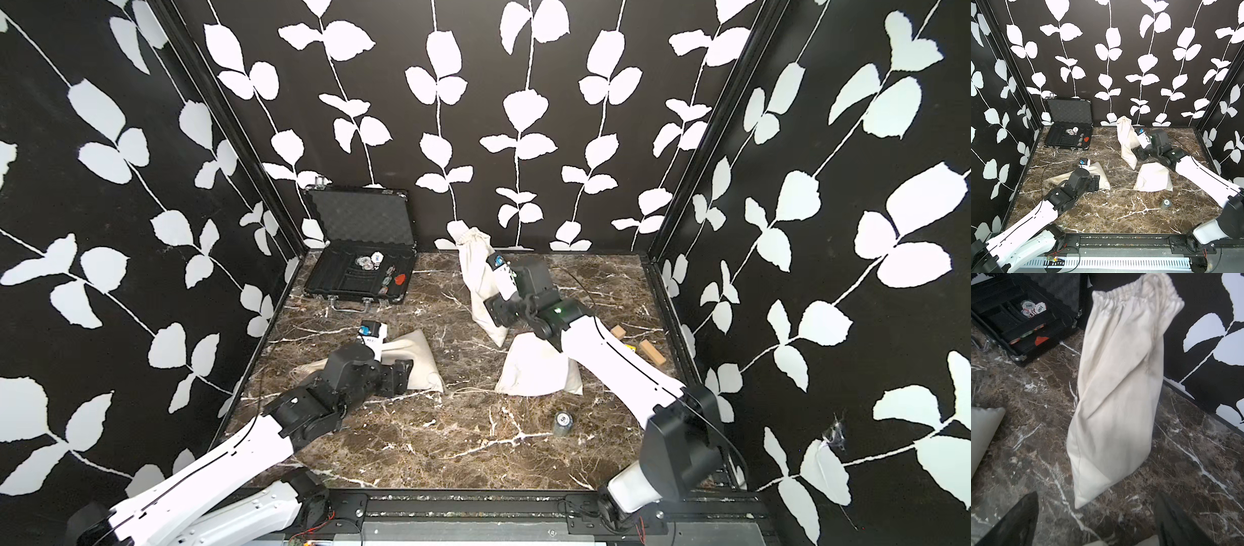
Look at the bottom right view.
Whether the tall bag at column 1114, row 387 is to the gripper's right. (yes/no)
yes

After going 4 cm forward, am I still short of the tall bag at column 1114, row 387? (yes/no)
yes

